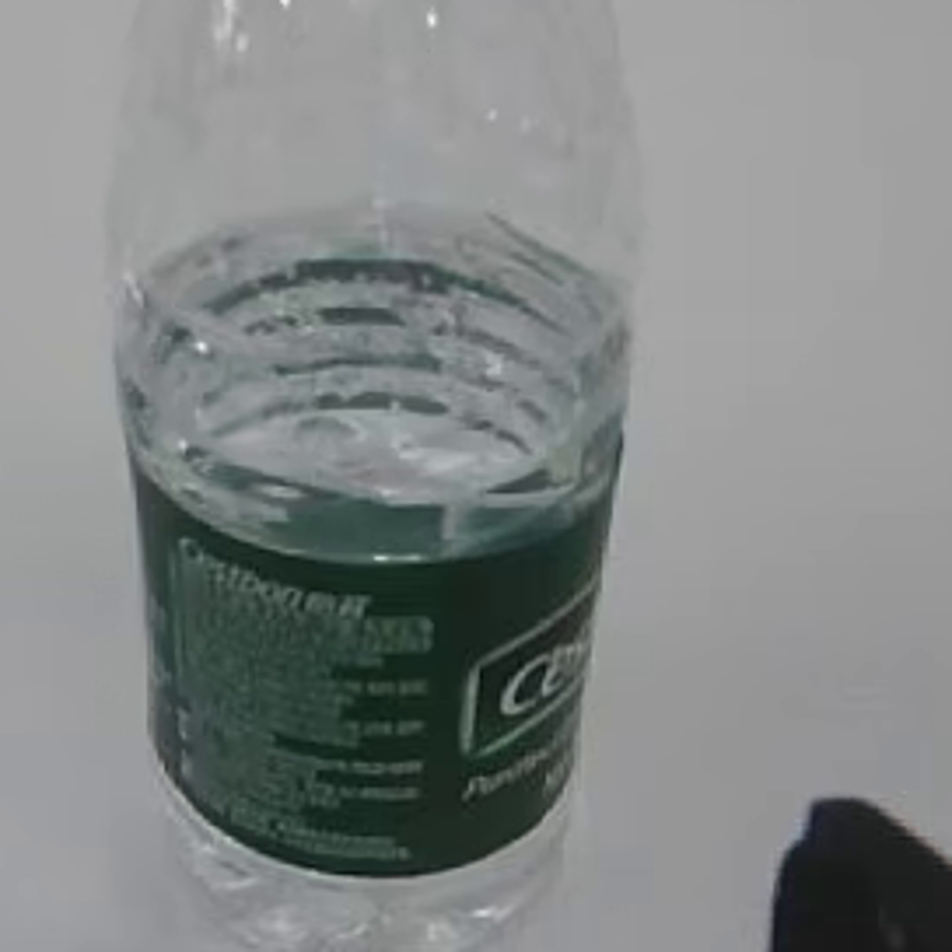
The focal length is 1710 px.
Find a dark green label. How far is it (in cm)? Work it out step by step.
Position in the image: (362, 715)
Opposite edges: (153, 670), (580, 690)
Size in pixels = √((580 − 153)² + (690 − 670)²) = 427 px
Actual size ≈ 5.3 cm
Distance from the camera = focal length × actual size / size in pixels = 1710 × 5.3 / 427 = 21.2 cm
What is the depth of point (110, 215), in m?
0.390
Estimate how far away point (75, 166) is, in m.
0.406
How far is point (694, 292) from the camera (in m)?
0.365
